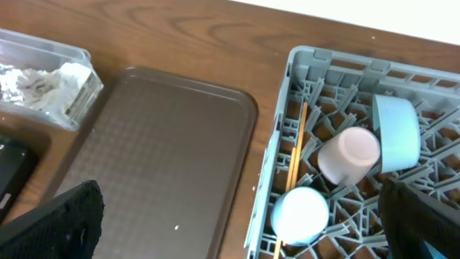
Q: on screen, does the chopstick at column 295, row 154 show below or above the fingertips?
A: above
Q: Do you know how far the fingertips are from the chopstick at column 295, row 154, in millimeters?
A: 391mm
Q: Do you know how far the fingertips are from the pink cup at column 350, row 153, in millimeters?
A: 327mm
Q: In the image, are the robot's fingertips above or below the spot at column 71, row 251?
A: above
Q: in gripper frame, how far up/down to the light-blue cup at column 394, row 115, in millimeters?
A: down 105mm
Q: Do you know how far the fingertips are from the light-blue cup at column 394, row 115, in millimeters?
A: 361mm
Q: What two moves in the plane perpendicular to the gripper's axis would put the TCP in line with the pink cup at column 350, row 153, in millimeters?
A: right 155mm / down 151mm
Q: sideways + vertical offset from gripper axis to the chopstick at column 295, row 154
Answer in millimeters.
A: right 99mm / down 204mm
